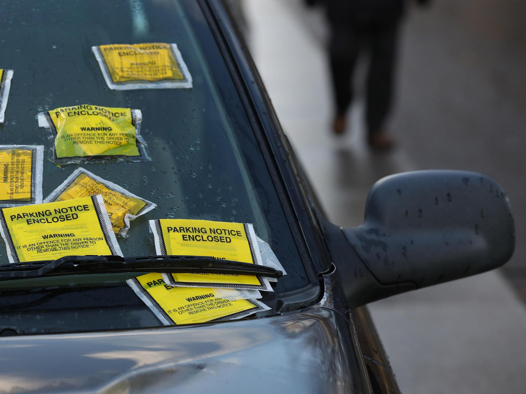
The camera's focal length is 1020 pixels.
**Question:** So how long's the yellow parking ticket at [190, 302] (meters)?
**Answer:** Approximately 0.166m

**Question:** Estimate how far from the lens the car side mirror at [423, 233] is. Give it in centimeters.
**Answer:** Approximately 135.6cm

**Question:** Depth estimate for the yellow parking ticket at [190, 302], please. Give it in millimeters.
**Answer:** Approximately 1187mm

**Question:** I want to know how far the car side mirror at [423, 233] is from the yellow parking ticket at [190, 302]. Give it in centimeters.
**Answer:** Approximately 36.2cm

